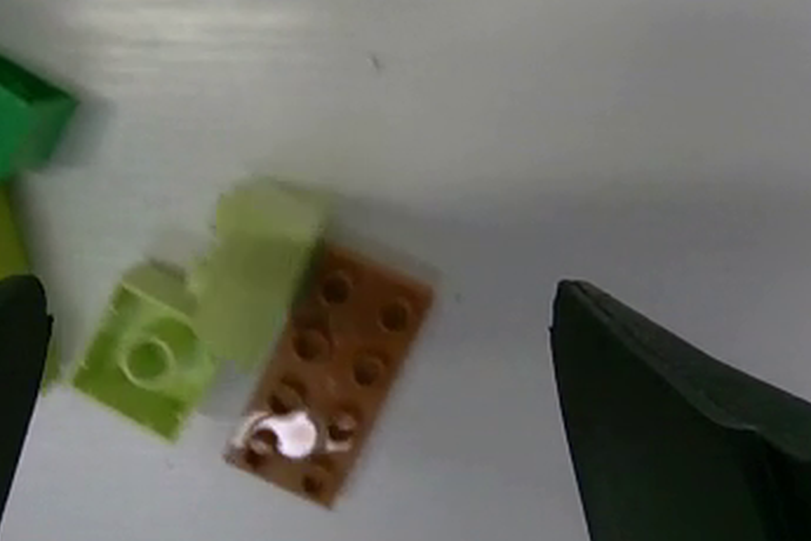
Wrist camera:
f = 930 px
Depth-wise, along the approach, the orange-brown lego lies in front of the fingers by 42 mm.
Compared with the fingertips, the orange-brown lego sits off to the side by 13 mm right.
